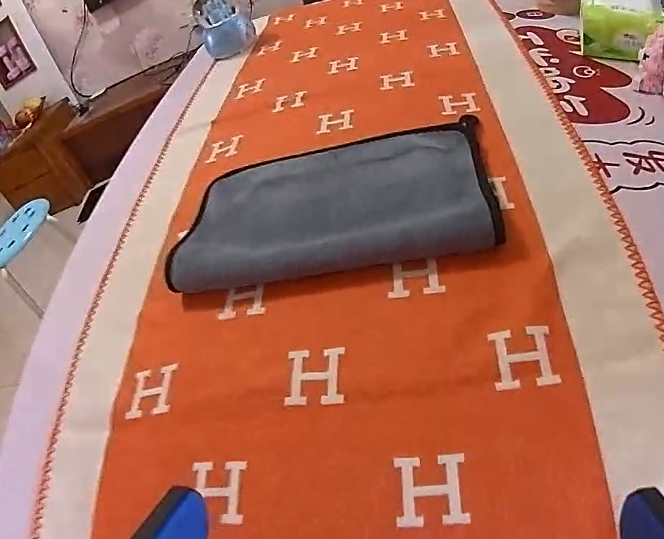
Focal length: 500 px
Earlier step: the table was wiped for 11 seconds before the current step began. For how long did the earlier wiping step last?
The wiping lasted 11 seconds.
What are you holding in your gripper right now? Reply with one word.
Nothing
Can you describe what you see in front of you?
A folded grey cloth with black edging lies on a long orange runner patterned with pale letter H shapes. The runner covers part of a table, with a blue container at the far end and a green and white pack off to the right. Beyond the table there is wooden furniture and a light blue stool on the left.
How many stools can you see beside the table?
I can see one stool.
Is the green tissue pack @ (621,25) in front of pixel (246,95), as seen from the camera? True or false?
true
